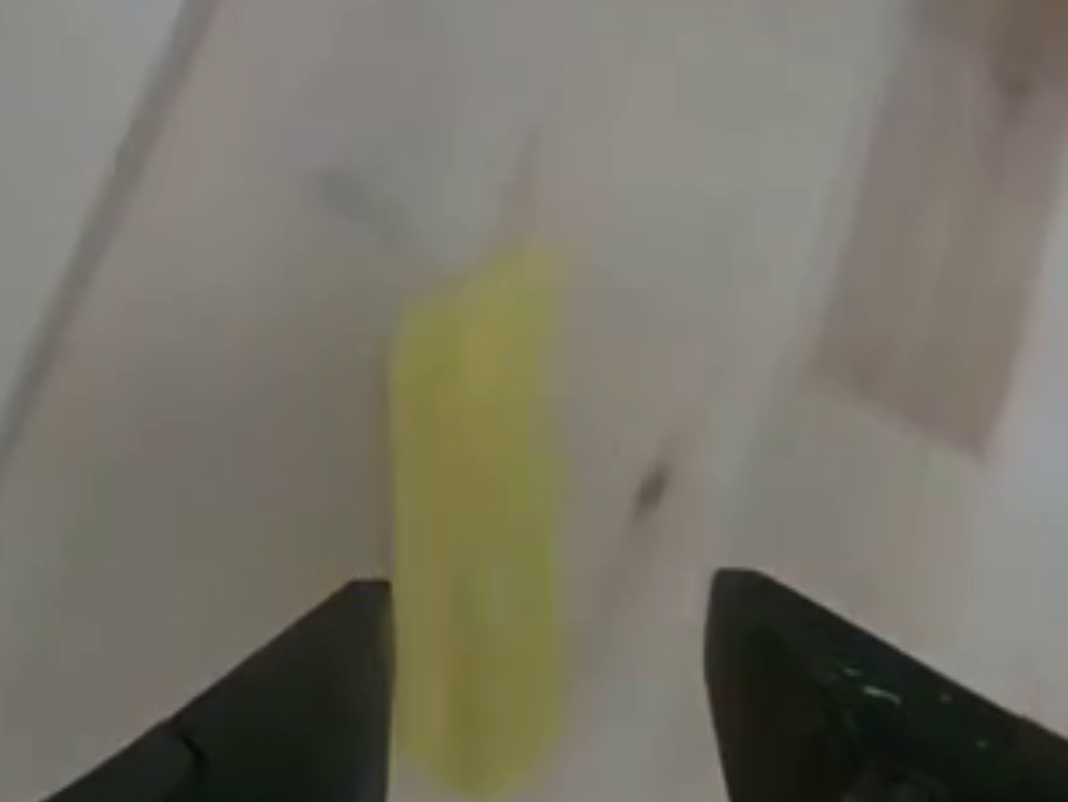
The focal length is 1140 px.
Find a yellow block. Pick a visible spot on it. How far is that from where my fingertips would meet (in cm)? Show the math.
Where the fingertips would meet: at (565, 623), depth ≈ 11.0 cm
Yellow block: at (470, 362), depth ≈ 14.5 cm
Ahead = object depth - fingertip depth = 14.5 - 11.0 = 3.5 cm
Right of the fingertips ≈ -0.9 cm
Down from the fingertips ≈ -2.7 cm
Total distance = √(ahead² + right² + down²) = √(3.5² + (-0.9)² + (-2.7)²) = 4.5 cm
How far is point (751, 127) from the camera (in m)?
0.165
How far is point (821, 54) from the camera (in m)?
0.170
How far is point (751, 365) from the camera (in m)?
0.164
